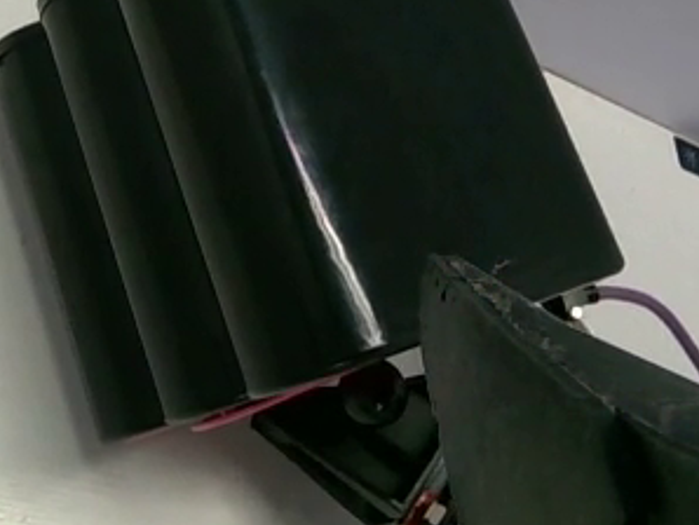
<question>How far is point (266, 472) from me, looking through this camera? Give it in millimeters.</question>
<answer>482 mm</answer>
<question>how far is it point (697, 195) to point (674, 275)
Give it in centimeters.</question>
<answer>10.8 cm</answer>
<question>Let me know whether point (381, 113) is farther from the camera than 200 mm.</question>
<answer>Yes</answer>
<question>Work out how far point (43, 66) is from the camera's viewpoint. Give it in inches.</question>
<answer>15.3 in</answer>
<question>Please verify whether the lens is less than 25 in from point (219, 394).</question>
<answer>Yes</answer>
